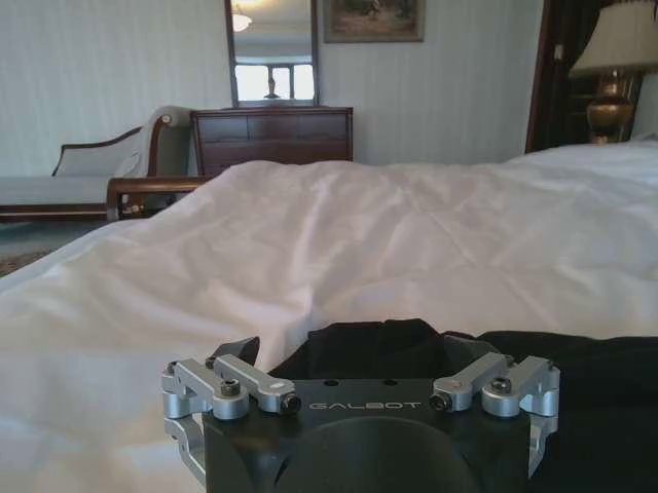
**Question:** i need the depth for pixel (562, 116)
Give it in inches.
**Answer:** about 130.2 in

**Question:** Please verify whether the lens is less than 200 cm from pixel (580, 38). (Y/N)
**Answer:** N

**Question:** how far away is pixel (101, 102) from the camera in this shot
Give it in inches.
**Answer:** about 128.6 in

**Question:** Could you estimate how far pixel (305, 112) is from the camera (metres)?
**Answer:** about 2.912 m

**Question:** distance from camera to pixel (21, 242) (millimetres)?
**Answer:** about 2813 mm

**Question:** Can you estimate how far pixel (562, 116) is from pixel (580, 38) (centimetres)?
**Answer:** about 57.2 cm

